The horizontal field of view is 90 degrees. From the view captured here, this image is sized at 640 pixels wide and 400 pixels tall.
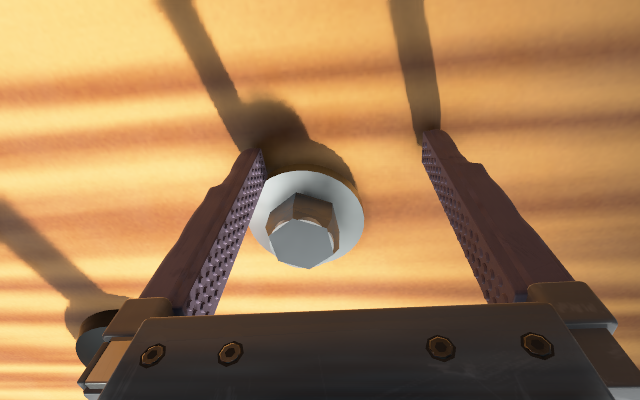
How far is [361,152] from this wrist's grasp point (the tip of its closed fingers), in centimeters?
1.1

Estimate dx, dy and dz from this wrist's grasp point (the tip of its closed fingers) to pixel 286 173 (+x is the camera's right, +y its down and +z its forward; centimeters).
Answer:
(-2.9, 1.0, 0.3)

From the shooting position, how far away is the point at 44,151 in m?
0.181

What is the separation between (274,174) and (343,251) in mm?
65

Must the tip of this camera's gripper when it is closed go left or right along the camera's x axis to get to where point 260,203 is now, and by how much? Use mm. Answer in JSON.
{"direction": "left", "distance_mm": 44}

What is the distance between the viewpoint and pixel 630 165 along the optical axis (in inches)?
6.45

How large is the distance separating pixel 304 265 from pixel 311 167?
54mm

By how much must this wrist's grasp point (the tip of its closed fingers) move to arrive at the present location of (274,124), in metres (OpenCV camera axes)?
(-0.034, -0.015, -0.003)

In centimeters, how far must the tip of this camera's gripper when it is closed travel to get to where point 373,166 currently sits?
2.0

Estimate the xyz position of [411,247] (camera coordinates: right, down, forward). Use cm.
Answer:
(5.8, 3.0, 20.3)

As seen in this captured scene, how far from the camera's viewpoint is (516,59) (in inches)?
5.52

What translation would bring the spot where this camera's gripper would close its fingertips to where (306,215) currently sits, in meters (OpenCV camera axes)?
(-0.018, 0.031, -0.003)

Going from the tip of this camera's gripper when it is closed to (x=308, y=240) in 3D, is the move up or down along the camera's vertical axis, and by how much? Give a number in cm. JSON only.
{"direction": "down", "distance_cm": 4.5}

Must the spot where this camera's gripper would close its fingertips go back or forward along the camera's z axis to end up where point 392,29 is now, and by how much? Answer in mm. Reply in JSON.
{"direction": "back", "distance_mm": 29}

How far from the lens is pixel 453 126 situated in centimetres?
15.8

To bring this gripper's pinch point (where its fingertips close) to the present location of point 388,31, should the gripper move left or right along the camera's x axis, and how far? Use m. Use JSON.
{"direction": "right", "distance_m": 0.018}

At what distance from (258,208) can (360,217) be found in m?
0.058

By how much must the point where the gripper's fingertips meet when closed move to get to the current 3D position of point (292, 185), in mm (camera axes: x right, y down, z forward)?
(-26, 16, 7)

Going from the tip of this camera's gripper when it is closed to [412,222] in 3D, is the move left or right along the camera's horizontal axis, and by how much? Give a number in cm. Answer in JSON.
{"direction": "right", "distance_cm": 4.4}

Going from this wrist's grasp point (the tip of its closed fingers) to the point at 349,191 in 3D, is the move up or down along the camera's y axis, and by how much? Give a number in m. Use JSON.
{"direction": "down", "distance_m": 0.019}
